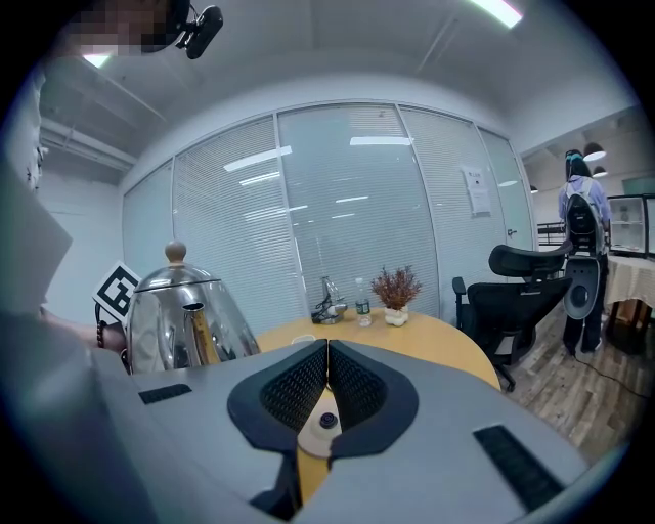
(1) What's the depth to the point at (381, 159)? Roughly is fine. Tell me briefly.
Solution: Maybe 1.04 meters.
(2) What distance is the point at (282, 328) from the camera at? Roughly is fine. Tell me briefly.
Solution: It's 0.83 meters away.
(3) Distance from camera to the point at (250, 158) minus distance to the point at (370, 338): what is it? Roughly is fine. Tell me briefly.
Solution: Estimated 0.41 meters.
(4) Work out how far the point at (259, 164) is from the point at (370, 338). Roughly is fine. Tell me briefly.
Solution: Best guess: 1.34 meters.
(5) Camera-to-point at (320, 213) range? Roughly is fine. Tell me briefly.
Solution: I'd say 1.05 meters.
